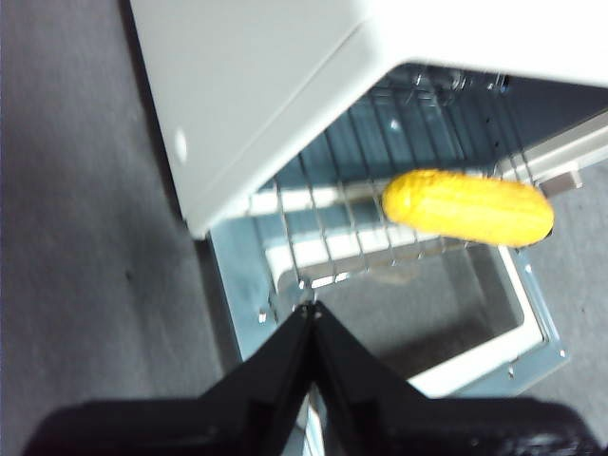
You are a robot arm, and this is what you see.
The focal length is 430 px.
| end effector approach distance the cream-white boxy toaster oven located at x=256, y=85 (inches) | 2.3 |
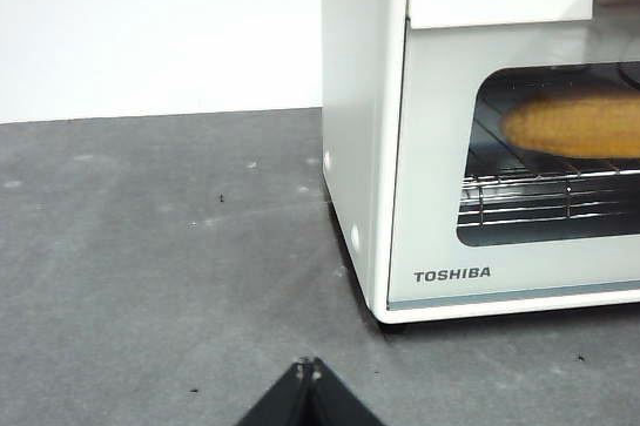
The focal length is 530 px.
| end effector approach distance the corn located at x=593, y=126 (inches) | 5.6 |
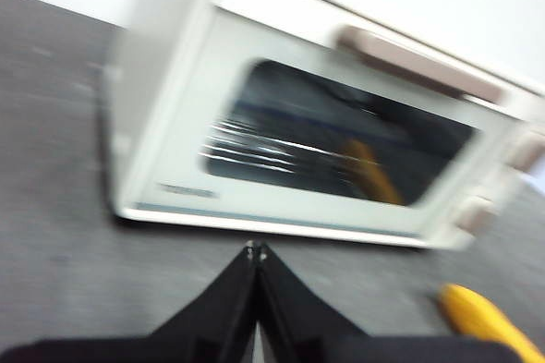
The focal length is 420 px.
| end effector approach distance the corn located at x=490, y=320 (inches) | 7.1 |
